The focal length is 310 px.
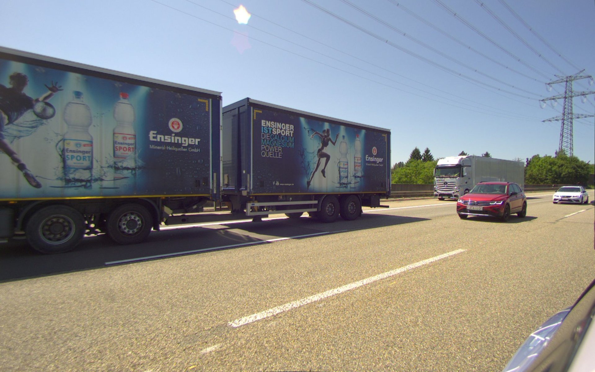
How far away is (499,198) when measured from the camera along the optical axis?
40.8 ft

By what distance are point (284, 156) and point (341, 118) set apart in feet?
10.6

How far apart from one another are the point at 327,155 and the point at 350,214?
2.64m

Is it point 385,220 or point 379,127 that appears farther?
point 379,127

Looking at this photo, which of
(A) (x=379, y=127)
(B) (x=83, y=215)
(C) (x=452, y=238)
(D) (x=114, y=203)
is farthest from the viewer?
(A) (x=379, y=127)

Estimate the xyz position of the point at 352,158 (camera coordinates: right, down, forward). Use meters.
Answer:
(2.39, -0.94, 12.41)

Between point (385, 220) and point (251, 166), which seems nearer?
point (251, 166)

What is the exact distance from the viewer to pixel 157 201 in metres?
7.99

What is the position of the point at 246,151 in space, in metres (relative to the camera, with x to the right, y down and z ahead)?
(-1.43, -0.91, 9.36)

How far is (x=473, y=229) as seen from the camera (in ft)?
32.8

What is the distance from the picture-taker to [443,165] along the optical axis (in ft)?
92.0

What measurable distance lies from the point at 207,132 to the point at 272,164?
2.35 meters

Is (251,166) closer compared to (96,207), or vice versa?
(96,207)

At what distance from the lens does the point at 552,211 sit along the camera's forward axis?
16.9m

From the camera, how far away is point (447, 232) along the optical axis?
30.5ft

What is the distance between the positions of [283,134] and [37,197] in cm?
650

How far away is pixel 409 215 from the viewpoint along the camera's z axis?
46.8 feet

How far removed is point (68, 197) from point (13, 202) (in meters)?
0.85

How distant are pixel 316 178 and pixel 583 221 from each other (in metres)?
11.1

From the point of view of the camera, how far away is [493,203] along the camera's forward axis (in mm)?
12413

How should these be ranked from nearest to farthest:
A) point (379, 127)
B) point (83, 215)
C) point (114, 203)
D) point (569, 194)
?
point (83, 215) → point (114, 203) → point (379, 127) → point (569, 194)

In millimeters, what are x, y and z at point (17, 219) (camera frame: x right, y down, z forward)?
(-5544, 724, 6184)

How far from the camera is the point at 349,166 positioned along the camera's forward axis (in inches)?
483
